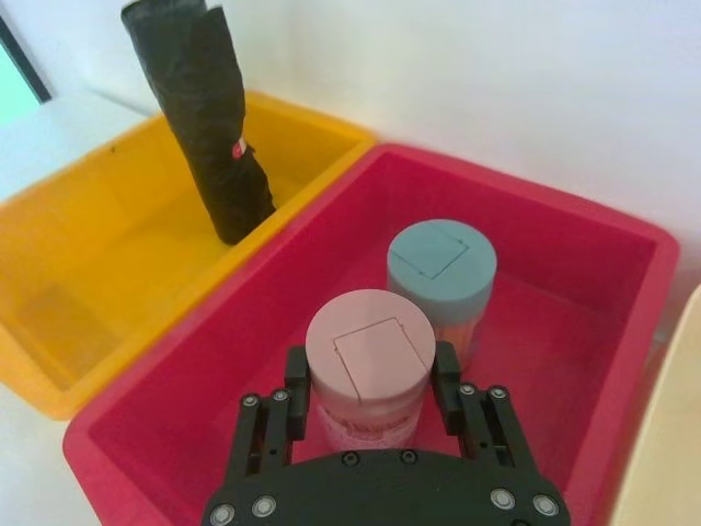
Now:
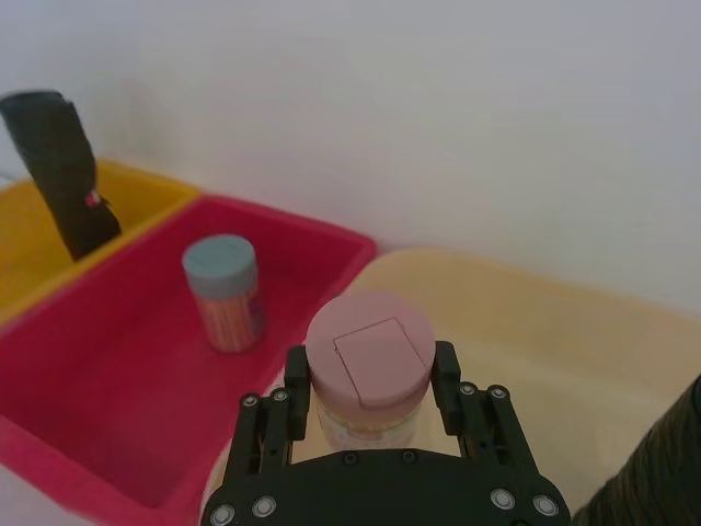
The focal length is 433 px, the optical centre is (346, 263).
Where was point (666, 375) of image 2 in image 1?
out of view
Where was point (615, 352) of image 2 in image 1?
out of view
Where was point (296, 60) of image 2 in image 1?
out of view
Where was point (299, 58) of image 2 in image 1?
out of view
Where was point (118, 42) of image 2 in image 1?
out of view
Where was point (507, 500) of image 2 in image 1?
on the gripper
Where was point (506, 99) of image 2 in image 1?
out of view
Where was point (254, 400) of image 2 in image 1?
on the gripper
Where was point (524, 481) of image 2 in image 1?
on the gripper
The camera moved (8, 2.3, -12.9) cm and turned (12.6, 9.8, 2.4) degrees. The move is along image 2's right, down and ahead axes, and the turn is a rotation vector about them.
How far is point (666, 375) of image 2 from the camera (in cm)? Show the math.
Same point in image 1: out of view, so can't triangulate
Depth: about 26.9 cm
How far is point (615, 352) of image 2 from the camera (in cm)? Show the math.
Same point in image 1: out of view, so can't triangulate
Depth: about 27.8 cm
